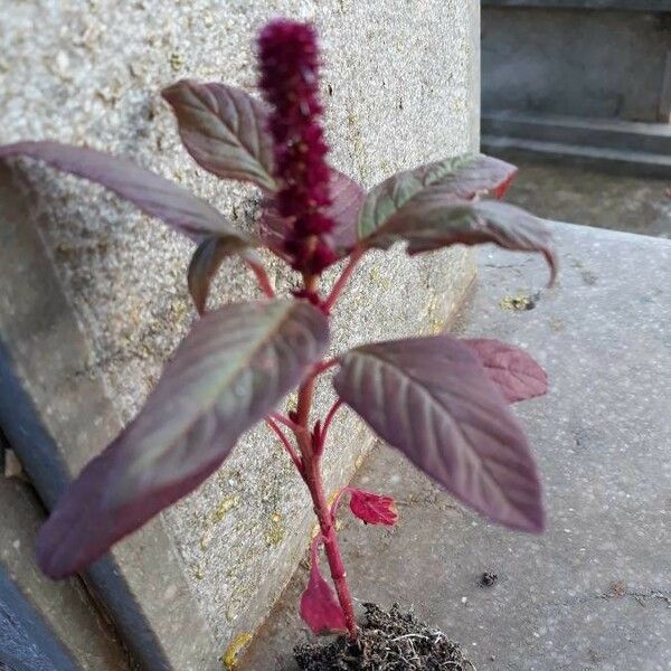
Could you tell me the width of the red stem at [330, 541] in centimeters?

0.4cm

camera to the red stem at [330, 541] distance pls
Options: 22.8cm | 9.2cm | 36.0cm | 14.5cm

36.0cm

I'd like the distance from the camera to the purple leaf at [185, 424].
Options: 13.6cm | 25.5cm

25.5cm

